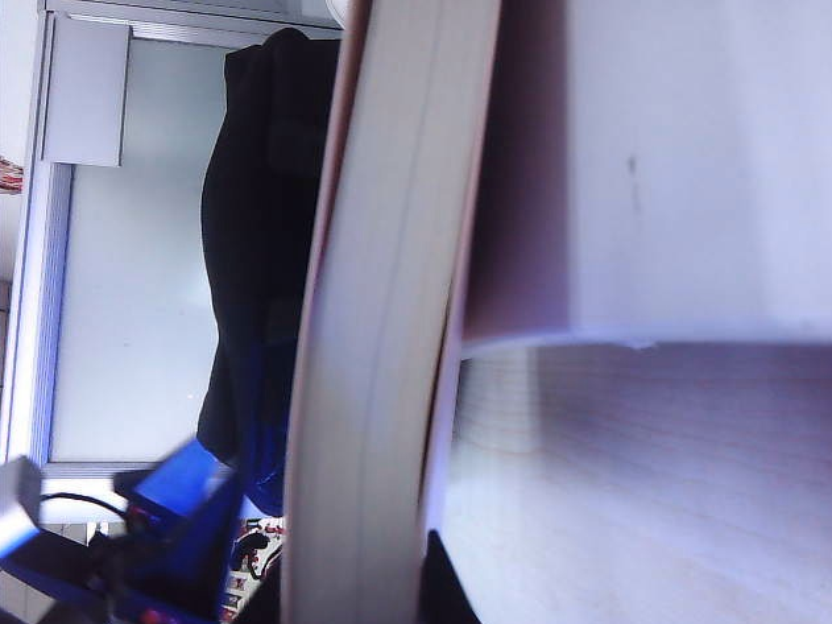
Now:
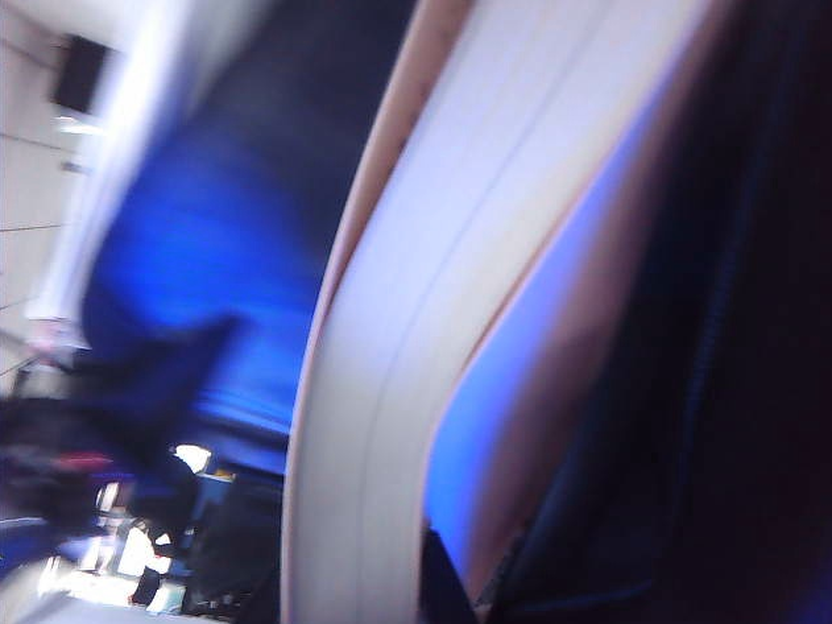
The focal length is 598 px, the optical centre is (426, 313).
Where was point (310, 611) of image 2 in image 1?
moved
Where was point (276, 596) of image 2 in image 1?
on the gripper
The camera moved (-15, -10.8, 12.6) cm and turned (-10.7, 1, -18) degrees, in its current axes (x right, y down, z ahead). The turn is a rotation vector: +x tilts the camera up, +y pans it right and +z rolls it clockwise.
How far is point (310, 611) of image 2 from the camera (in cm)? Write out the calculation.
In image 1: it moved, so can't triangulate
Depth ≈ 8.0 cm
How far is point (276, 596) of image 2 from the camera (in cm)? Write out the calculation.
In image 1: it moves with the camera, so can't triangulate
Depth ≈ 8.0 cm
